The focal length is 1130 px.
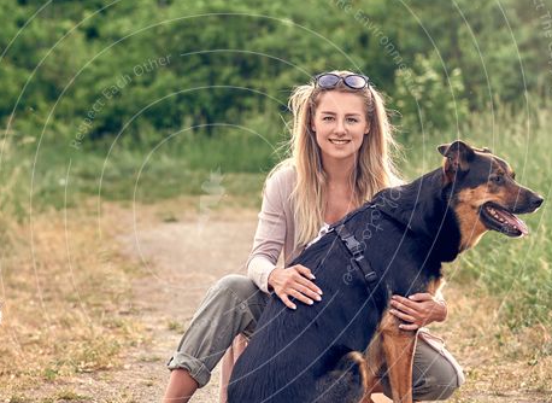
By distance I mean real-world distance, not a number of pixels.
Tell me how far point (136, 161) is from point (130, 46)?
8.19 ft

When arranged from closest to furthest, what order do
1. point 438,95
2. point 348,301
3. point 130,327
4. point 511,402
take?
point 348,301, point 511,402, point 130,327, point 438,95

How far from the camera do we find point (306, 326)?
15.8 feet

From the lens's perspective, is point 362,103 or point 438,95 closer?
point 362,103

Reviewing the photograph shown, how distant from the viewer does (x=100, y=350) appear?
7.30 meters

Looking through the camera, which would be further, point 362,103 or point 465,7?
point 465,7

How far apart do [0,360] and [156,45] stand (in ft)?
46.0

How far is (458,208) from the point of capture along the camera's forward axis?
5.10 meters

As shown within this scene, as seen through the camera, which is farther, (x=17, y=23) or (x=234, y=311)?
(x=17, y=23)

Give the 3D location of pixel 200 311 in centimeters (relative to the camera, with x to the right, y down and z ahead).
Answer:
(-35, 52, 530)

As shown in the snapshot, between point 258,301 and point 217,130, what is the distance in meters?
13.9

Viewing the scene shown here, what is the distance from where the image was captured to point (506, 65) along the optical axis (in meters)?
17.7

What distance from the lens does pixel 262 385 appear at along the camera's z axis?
4.73 meters

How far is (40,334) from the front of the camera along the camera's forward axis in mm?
7634

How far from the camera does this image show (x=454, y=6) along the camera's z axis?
690 inches

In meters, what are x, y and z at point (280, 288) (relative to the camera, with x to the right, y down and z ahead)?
(0.02, 0.38, 4.95)

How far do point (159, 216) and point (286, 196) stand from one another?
9.29 metres

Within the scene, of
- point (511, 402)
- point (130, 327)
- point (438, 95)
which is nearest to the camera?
point (511, 402)

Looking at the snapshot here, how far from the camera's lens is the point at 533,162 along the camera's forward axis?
10.4 m

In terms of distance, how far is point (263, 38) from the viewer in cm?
1895

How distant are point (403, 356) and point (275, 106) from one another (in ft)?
47.4

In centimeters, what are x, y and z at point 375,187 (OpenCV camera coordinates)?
(48, -7, 555)

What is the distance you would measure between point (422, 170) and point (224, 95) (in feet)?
32.7
